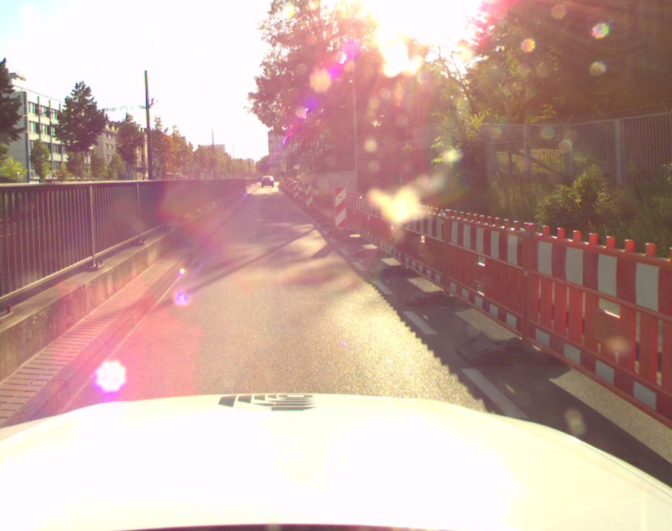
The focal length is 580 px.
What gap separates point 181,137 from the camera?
5550 centimetres

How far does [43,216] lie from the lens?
508 centimetres

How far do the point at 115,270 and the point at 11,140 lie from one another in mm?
13419

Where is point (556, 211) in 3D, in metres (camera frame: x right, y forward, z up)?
(3.68, 10.39, 0.96)

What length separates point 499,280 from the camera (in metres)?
5.78

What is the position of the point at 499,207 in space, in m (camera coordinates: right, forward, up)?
(3.94, 14.86, 1.48)

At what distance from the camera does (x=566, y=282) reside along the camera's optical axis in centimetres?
464

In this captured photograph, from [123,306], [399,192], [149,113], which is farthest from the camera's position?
[149,113]

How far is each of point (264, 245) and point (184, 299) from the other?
6.08m

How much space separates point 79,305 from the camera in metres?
5.47

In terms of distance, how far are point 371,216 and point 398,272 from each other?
313 centimetres

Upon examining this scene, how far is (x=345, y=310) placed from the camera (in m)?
6.95

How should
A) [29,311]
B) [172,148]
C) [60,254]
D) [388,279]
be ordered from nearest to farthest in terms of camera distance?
[29,311] < [60,254] < [388,279] < [172,148]

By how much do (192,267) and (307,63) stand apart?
135ft

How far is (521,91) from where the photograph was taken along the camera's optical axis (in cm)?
3825

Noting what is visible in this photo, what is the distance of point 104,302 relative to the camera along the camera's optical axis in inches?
249

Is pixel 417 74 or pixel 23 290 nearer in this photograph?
pixel 23 290

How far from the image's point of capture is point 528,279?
5179 mm

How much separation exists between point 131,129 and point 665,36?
40.6m

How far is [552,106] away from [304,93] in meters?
19.1

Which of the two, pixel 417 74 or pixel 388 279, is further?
pixel 417 74

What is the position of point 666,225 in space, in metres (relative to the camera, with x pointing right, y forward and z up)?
(4.48, 8.68, 0.61)
